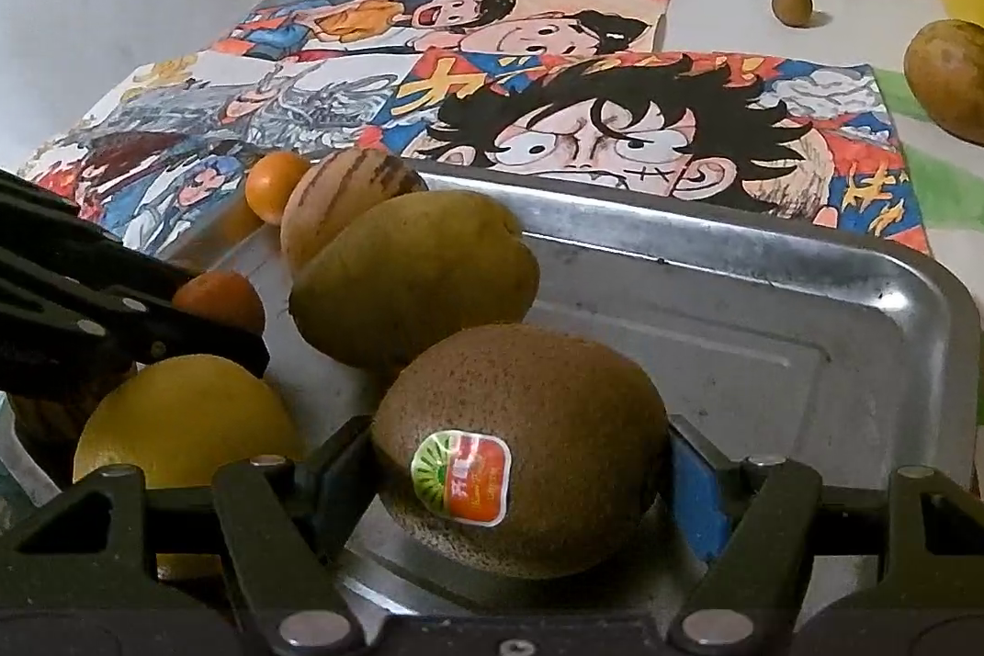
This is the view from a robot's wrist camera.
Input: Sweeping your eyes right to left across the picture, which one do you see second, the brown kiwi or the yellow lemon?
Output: the yellow lemon
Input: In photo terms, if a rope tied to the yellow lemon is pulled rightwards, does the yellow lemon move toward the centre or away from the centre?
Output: toward the centre
